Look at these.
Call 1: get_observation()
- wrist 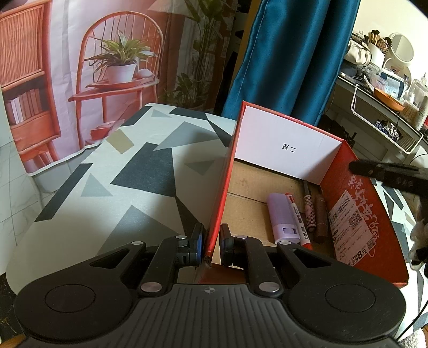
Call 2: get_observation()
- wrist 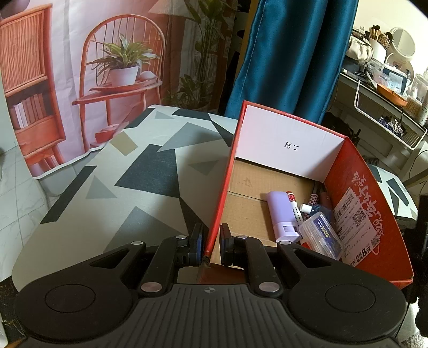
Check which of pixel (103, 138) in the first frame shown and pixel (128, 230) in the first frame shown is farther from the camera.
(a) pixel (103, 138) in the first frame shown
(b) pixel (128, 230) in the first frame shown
a
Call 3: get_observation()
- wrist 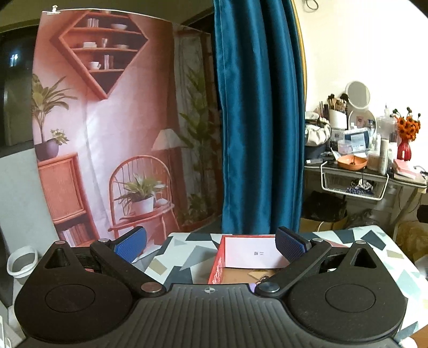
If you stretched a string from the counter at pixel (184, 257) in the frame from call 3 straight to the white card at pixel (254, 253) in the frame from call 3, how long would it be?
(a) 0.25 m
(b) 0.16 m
a
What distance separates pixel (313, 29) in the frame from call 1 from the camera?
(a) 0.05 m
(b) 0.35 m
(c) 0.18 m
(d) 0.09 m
b
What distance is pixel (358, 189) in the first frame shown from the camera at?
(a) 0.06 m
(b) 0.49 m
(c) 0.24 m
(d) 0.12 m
c
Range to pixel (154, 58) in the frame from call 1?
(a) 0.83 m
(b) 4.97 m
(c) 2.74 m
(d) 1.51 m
a
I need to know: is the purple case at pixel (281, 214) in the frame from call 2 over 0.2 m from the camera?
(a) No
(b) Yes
b
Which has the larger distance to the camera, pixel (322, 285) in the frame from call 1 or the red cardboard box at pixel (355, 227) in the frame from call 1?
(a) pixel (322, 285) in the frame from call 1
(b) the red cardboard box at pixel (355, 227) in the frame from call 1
b
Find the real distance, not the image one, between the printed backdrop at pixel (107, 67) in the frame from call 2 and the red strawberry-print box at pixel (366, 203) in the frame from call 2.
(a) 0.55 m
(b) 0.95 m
b
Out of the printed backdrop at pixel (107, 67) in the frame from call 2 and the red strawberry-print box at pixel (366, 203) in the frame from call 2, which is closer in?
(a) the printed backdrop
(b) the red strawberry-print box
b
